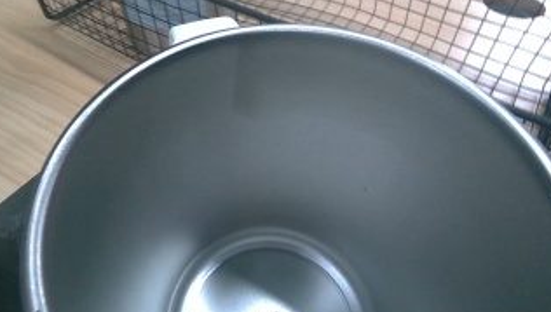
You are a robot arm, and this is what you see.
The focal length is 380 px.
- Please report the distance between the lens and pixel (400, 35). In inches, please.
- Roughly 12.3 in.
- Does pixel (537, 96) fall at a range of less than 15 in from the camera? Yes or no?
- Yes.
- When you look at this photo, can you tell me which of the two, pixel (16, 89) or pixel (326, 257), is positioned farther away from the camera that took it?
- Pixel (16, 89).
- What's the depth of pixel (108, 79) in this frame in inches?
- Roughly 10.5 in.
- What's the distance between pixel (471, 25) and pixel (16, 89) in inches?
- Roughly 14.2 in.
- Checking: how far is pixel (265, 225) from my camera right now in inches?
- Roughly 4.8 in.
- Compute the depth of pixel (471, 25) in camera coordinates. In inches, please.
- Roughly 12.7 in.
